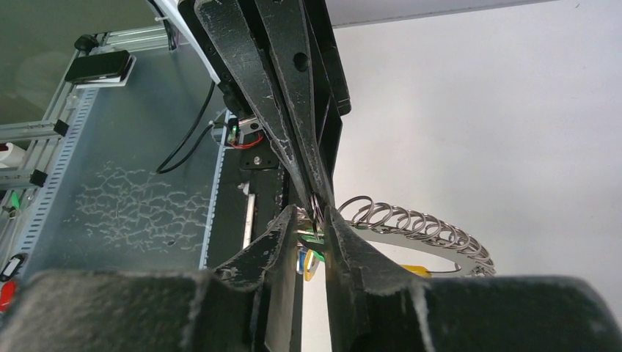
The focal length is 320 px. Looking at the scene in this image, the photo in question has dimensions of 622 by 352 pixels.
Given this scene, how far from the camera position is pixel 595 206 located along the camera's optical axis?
44.3 cm

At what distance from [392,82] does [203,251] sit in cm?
45.4

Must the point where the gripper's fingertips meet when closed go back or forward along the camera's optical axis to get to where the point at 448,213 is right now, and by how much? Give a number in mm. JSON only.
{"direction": "forward", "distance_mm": 324}

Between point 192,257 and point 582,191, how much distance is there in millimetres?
600

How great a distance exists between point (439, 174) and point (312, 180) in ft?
1.293

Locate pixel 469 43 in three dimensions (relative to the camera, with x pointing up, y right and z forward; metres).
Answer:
(0.258, 0.303, 0.608)

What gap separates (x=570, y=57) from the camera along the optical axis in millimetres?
557

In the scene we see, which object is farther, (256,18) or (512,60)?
(512,60)

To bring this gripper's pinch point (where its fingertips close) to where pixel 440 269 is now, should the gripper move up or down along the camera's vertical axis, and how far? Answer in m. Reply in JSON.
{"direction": "down", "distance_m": 0.114}

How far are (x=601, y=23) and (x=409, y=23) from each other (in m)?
0.341

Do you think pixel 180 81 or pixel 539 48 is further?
pixel 180 81

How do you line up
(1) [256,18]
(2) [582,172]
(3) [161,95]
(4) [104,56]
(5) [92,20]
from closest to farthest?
(1) [256,18] → (2) [582,172] → (3) [161,95] → (4) [104,56] → (5) [92,20]

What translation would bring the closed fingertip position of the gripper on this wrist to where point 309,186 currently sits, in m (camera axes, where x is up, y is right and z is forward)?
(0.012, 0.000, 0.016)

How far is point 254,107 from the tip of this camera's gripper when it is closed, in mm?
63

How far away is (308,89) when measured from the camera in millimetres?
161

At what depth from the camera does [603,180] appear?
45.6 centimetres

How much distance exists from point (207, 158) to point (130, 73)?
0.346 meters

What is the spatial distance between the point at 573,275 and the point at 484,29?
0.468m

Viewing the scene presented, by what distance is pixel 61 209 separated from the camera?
59.7cm

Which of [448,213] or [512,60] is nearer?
[448,213]

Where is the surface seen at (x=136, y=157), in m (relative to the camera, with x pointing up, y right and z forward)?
(0.037, -0.350, 0.620)

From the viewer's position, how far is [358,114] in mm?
580

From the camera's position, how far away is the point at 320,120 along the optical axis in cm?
18.5

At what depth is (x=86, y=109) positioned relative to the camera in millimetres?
709

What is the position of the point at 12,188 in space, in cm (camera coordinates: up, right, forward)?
(-2.4, -61.2, 63.5)

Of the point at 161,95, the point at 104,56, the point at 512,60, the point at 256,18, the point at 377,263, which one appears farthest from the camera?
the point at 104,56

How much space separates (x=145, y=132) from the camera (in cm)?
64.7
